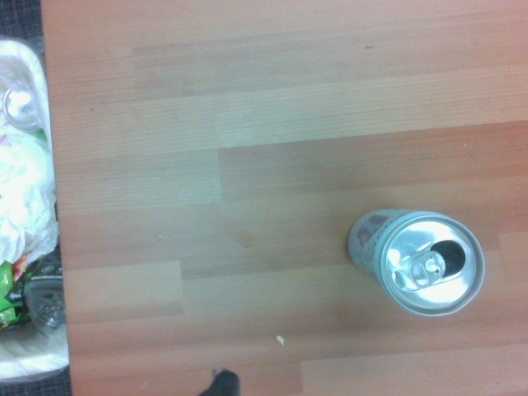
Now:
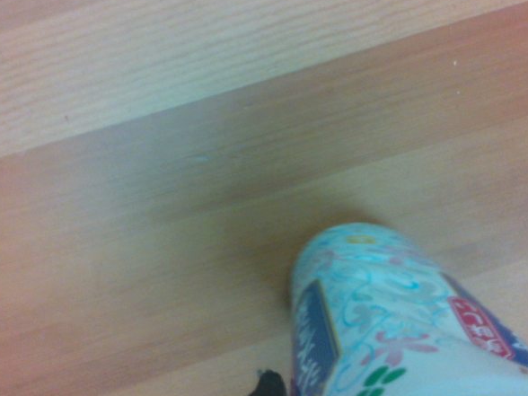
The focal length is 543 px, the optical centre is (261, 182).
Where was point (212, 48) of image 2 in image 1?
[347, 115]
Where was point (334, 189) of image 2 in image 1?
[393, 194]
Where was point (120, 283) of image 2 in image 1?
[278, 218]
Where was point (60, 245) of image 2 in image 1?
[255, 193]
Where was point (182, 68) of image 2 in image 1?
[331, 122]
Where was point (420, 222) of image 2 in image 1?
hidden
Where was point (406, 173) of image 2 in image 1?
[431, 194]
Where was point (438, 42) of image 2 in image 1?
[458, 133]
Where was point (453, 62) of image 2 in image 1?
[464, 144]
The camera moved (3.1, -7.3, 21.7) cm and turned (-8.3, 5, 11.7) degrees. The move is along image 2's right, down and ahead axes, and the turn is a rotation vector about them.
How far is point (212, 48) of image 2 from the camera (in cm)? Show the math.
Same point in image 1: (347, 115)
Lens distortion: small
Corrected for the turn = (347, 115) rotated by (8.3, -5, -11.7) degrees = (277, 23)
Shift in x = 277 - 212 = 65 px
Pixels from centre = 277 - 261 = 16 px
Depth = (focal length * move right - pixels from centre * move ahead) / shift = (543 * 3.1 - 16 * 21.7) / 65 = (1683.3 - 347.2) / 65 = 1336.1 / 65 = 20.6 cm
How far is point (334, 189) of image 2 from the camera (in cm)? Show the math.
Same point in image 1: (393, 194)
Lens distortion: small
Corrected for the turn = (393, 194) rotated by (8.3, -5, -11.7) degrees = (337, 94)
Shift in y = 94 - 189 = -95 px
Pixels from centre = 94 - 182 = -88 px
Depth = (focal length * move down - pixels from centre * move ahead) / shift = (543 * (-7.3) - (-88) * 21.7) / (-95) = (-3963.9 - (-1909.6)) / (-95) = -2054.3 / (-95) = 21.6 cm
